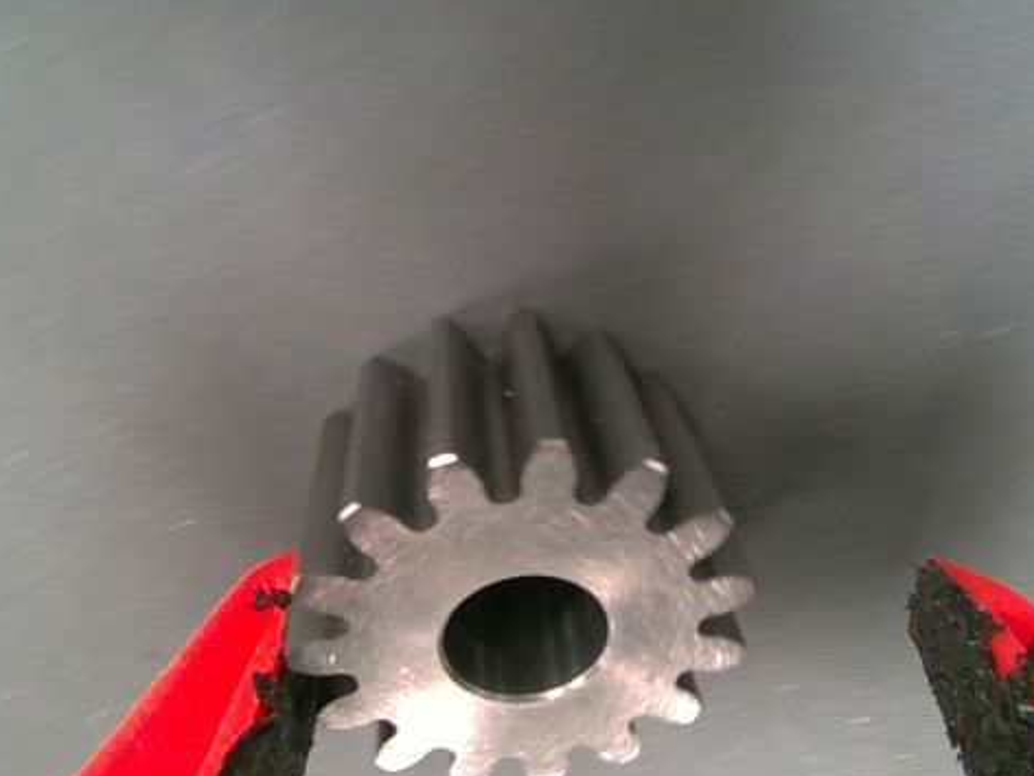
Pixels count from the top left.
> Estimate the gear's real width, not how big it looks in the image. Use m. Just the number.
0.039
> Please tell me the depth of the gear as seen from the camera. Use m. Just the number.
0.072
